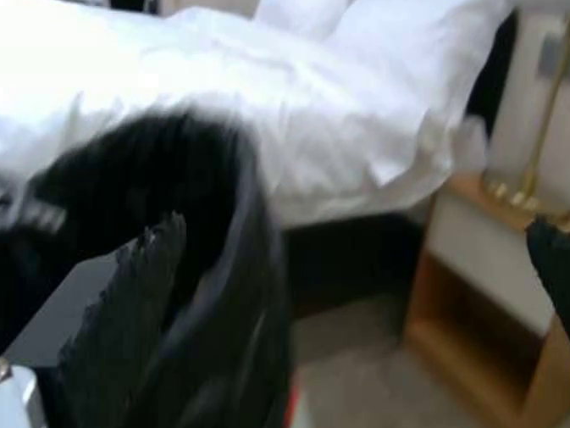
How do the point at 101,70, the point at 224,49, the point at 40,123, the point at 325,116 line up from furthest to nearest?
the point at 224,49 → the point at 325,116 → the point at 101,70 → the point at 40,123

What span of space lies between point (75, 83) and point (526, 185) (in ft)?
3.316

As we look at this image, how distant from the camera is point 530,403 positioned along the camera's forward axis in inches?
36.48

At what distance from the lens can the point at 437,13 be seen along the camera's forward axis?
131.3cm

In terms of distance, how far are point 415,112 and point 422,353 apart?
558 mm

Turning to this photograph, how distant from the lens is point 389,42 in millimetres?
1357

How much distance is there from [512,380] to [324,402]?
1.772 ft

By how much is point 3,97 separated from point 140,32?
2.326 ft

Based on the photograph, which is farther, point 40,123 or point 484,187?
point 484,187

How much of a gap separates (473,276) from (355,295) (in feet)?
1.607

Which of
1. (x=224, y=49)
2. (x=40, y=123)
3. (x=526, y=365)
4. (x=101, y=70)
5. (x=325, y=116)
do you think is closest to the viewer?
(x=40, y=123)

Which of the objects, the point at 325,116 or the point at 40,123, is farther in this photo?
the point at 325,116

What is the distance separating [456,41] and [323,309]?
0.770 m

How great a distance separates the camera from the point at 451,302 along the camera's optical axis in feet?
4.205

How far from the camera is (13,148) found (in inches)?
25.27

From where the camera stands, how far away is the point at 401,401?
3.571 feet

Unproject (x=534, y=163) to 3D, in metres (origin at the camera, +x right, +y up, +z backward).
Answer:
(0.648, 0.098, -1.013)

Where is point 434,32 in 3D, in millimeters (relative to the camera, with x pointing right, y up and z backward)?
(475, 432, -1280)

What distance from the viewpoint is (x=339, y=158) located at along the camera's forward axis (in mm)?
962

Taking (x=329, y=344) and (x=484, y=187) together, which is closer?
(x=484, y=187)

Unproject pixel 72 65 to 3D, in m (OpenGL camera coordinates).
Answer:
(-0.382, 0.201, -0.786)

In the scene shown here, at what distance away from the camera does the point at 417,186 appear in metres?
1.023

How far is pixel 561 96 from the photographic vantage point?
1181 millimetres
